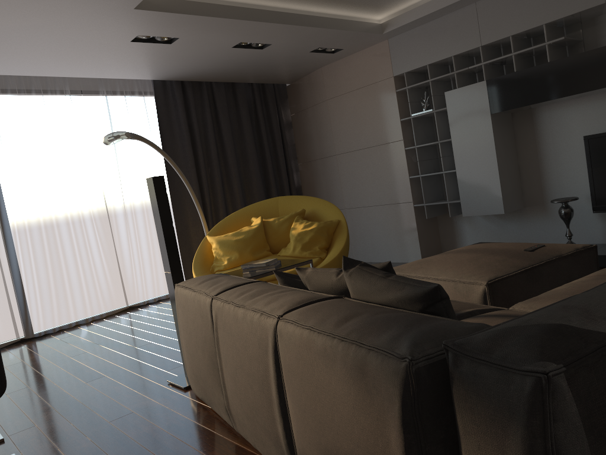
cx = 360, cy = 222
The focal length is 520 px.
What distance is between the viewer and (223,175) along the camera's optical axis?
262 inches

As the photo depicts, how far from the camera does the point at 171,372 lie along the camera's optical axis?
3.44 meters

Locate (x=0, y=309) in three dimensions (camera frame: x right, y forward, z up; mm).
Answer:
(-3459, 5009, -838)

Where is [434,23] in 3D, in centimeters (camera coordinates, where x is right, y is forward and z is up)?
(75, 522, 199)

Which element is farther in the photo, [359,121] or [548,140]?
[359,121]

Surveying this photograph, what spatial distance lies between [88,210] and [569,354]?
18.8 feet

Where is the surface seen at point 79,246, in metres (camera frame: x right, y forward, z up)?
(-3.02, 5.59, -0.26)

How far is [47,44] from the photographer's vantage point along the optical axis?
13.5 ft

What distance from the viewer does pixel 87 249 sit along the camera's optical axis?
5619mm

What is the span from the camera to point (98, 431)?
2.69 meters

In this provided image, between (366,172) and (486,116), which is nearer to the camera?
(486,116)

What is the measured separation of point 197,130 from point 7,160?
1.97m

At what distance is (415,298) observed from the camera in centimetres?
152

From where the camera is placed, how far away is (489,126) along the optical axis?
196 inches

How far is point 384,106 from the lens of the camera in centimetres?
589

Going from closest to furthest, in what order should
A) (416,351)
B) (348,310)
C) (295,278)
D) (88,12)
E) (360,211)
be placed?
(416,351) → (348,310) → (295,278) → (88,12) → (360,211)

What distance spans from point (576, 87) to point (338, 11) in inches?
92.0

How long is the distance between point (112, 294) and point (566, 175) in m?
4.94

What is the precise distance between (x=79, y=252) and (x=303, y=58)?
128 inches

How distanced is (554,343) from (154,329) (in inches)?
176

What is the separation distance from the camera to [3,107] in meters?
5.14

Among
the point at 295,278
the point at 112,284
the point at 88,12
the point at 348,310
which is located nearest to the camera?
the point at 348,310

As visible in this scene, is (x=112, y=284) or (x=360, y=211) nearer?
(x=112, y=284)
